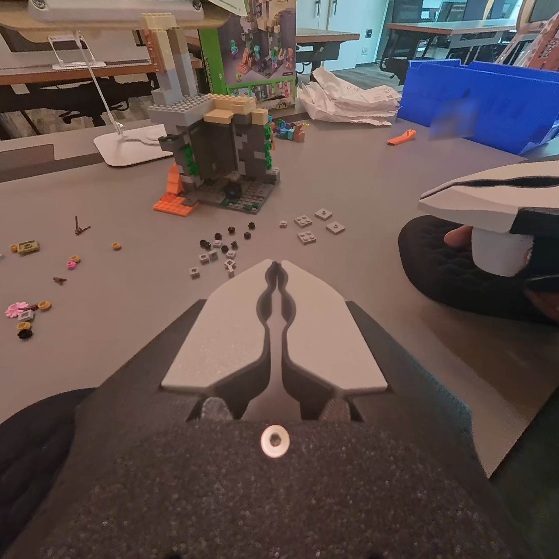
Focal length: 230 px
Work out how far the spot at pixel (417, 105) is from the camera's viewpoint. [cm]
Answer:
51.5
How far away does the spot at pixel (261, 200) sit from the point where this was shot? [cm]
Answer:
30.9
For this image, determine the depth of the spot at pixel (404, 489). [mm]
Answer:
43
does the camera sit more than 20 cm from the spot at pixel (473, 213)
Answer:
nope
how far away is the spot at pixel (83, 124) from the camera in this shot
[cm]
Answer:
251.8
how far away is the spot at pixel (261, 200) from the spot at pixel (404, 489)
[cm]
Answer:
30.5
